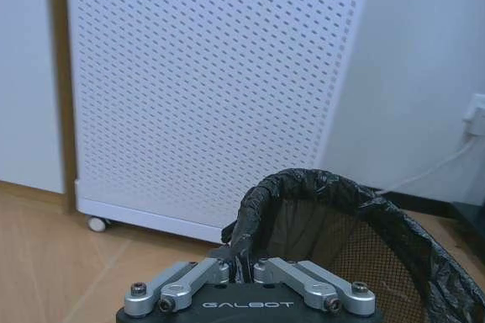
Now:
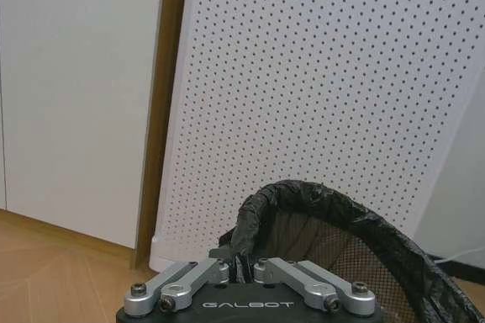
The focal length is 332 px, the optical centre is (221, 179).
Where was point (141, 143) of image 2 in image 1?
[48, 83]
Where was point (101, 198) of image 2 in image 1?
[20, 144]
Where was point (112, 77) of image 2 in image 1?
[5, 14]
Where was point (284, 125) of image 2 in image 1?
[178, 50]
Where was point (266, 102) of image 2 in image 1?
[158, 27]
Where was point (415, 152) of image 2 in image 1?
[307, 68]
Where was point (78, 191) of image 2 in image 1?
out of view
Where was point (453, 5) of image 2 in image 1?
out of view
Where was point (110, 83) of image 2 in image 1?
[5, 20]
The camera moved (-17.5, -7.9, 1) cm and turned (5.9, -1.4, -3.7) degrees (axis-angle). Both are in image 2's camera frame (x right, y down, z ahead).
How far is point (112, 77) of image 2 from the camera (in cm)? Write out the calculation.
Match in image 1: (5, 14)
Lens distortion: small
With the camera's turn undone = (5, 14) rotated by (-5.9, 1.4, 3.7) degrees = (35, 44)
Parallax in x = 35 - 112 = -77 px
Pixels from centre = 35 - 221 = -186 px
Depth = (focal length * move right - pixels from centre * move ahead) / parallax = (332 * (-17.5) - (-186) * 1) / (-77) = (-5810 - (-186)) / (-77) = -5624 / (-77) = 73.0 cm
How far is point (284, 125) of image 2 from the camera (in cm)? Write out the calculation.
Match in image 1: (178, 50)
Lens distortion: small
With the camera's turn undone = (178, 50) rotated by (-5.9, 1.4, 3.7) degrees = (195, 86)
Parallax in x = 195 - 284 = -89 px
Pixels from centre = 195 - 221 = -26 px
Depth = (focal length * move right - pixels from centre * move ahead) / parallax = (332 * (-17.5) - (-26) * 1) / (-89) = (-5810 - (-26)) / (-89) = -5784 / (-89) = 65.0 cm
